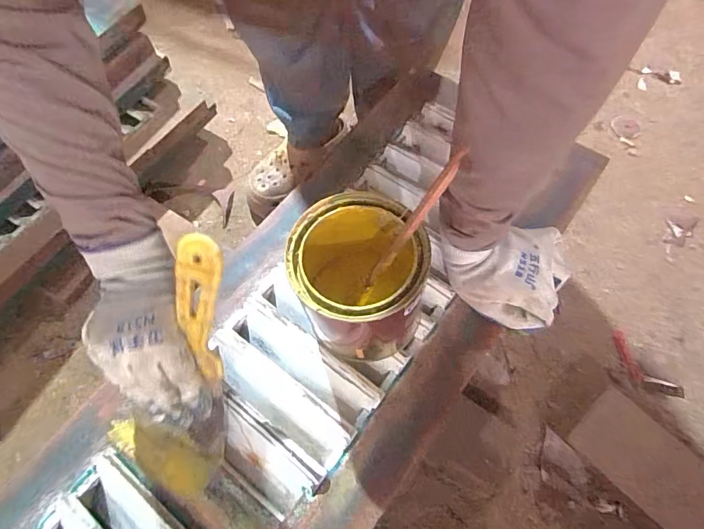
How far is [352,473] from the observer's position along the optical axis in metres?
0.378

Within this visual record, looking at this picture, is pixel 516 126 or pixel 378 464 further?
pixel 378 464

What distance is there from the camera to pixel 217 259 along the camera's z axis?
339mm

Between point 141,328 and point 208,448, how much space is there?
127 mm

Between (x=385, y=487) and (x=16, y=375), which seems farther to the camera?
(x=16, y=375)

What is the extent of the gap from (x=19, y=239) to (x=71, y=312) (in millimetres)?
149

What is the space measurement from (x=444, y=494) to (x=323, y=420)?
0.378 meters

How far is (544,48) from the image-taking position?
21.2cm

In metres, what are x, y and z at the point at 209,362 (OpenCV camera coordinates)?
(-0.121, 0.084, 0.373)

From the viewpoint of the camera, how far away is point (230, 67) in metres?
1.043

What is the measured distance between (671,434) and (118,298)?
30.96 inches

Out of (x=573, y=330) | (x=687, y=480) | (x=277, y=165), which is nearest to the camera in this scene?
(x=687, y=480)

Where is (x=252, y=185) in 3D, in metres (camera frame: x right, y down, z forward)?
(-0.193, -0.155, 0.859)

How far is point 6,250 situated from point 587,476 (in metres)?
1.007

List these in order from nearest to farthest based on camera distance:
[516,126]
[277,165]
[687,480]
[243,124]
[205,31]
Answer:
1. [516,126]
2. [687,480]
3. [277,165]
4. [243,124]
5. [205,31]

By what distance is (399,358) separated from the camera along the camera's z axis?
41.2 cm

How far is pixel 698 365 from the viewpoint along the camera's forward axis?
2.387 ft

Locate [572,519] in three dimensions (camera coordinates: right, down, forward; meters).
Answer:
(0.332, 0.384, 0.640)

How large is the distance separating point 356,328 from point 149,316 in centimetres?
16.6

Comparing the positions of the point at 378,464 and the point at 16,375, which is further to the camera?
the point at 16,375

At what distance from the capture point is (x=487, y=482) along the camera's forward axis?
2.170ft

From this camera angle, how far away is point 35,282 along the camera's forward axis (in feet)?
2.582

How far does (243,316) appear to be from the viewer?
0.451 m
